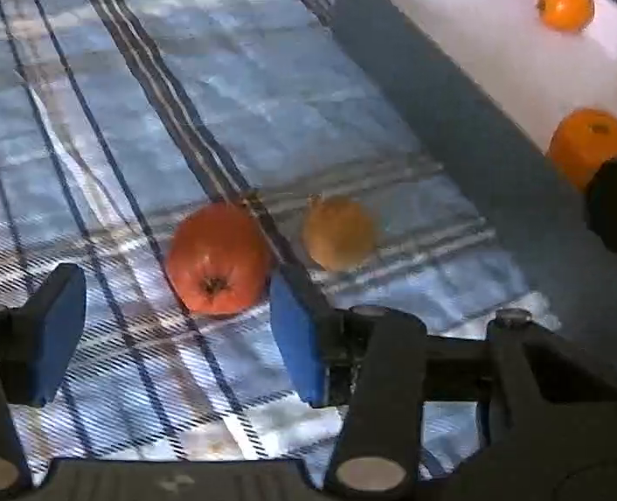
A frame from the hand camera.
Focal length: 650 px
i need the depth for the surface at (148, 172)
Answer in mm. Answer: 225 mm
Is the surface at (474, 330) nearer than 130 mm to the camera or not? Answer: no
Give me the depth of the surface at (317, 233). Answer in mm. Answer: 204 mm
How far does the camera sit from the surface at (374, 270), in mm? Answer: 215 mm
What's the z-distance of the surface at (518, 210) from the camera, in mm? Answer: 217 mm
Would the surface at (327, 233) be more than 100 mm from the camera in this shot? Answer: yes
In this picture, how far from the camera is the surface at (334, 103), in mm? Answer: 269 mm
